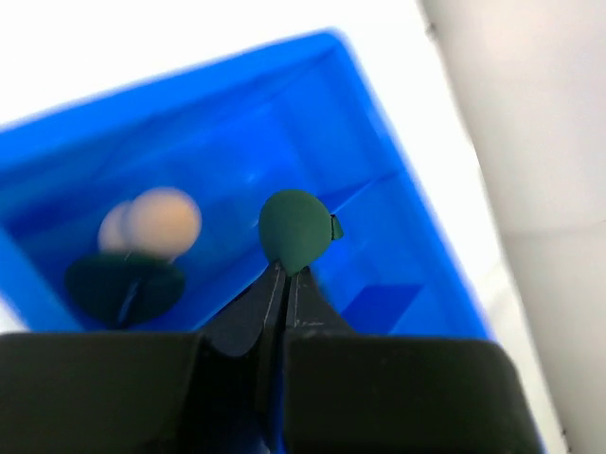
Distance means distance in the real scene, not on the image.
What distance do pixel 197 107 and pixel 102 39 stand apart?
9.7 cm

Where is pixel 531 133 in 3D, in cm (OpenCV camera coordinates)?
(28.8, -12.2, 46.3)

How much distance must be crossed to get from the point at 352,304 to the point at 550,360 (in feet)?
1.444

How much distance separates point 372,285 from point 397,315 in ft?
0.151

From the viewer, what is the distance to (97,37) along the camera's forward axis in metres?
0.210

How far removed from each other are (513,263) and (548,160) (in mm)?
153

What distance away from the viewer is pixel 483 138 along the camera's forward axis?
0.505 metres

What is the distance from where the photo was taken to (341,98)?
0.214 metres

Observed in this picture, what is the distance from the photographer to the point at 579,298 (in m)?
0.488

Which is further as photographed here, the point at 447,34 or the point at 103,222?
the point at 447,34

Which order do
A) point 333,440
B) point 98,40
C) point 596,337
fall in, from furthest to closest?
point 596,337 > point 98,40 > point 333,440

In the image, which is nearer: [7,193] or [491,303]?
[7,193]

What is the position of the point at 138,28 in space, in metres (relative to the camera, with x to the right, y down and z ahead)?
(-0.101, -0.124, 0.226)

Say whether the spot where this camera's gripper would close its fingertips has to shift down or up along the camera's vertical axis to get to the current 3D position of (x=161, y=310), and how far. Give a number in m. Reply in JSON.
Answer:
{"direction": "down", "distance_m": 0.022}

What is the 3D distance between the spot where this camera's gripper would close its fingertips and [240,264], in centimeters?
7.4

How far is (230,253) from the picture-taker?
0.759 ft

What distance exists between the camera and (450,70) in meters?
0.504

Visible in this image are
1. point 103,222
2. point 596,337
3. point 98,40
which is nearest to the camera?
point 103,222

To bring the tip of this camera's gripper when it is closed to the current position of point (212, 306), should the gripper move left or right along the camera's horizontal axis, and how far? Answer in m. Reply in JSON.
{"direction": "left", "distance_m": 0.036}

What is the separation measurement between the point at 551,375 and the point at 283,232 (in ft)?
1.971

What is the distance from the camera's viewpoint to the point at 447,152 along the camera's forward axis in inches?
17.01

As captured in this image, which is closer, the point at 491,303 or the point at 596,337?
the point at 491,303

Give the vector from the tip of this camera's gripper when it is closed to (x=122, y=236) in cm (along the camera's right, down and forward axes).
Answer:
(-7.5, -1.4, 1.7)

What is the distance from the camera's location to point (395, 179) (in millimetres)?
221

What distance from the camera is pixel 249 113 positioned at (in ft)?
0.828

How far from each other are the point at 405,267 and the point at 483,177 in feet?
1.127

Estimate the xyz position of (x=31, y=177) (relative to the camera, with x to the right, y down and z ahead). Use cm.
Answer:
(-9.2, -1.8, 12.5)
